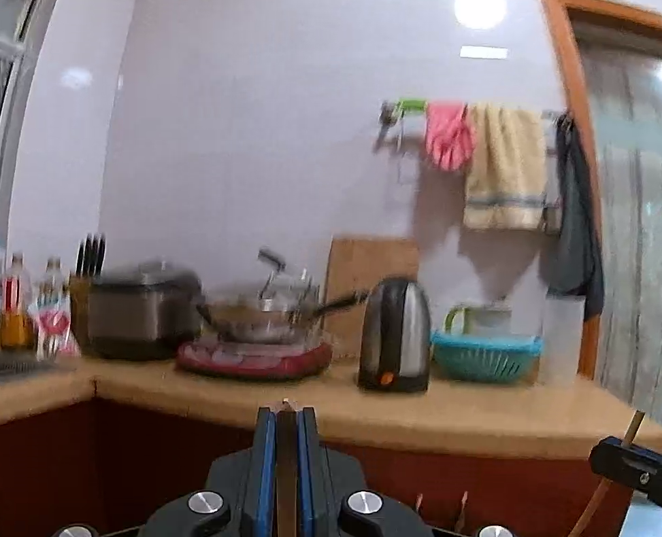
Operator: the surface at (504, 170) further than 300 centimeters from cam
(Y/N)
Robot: N.
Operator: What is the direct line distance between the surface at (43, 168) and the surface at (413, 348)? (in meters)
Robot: 1.332 meters.
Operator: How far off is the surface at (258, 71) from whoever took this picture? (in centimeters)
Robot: 136.3 centimeters.
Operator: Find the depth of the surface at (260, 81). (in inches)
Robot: 53.5 inches.
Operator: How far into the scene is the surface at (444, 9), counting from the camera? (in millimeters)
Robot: 1221 millimeters.
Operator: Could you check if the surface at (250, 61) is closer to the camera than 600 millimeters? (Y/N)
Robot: N.
